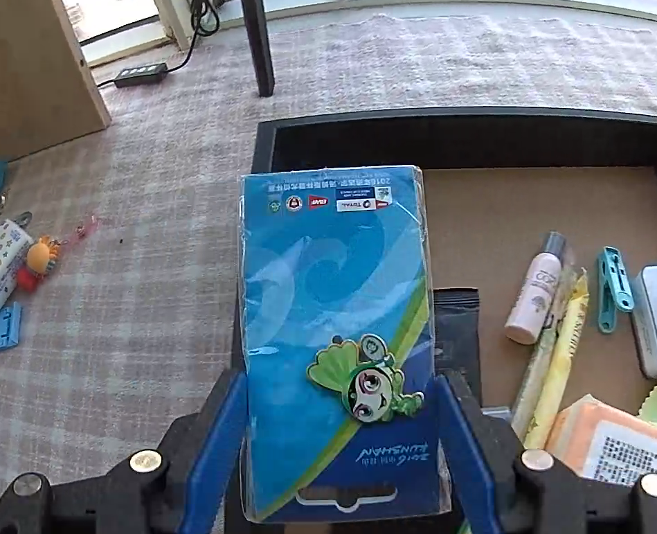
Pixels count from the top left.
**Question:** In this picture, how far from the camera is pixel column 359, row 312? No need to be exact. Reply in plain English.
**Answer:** Depth: 0.12 m.

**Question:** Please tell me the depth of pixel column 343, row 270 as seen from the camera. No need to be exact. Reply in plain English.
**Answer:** That's 0.12 m.

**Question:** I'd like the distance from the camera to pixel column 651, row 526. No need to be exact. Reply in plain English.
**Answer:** Close to 0.05 m.

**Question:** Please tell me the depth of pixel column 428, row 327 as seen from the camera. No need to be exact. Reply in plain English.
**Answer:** Its depth is about 0.12 m.

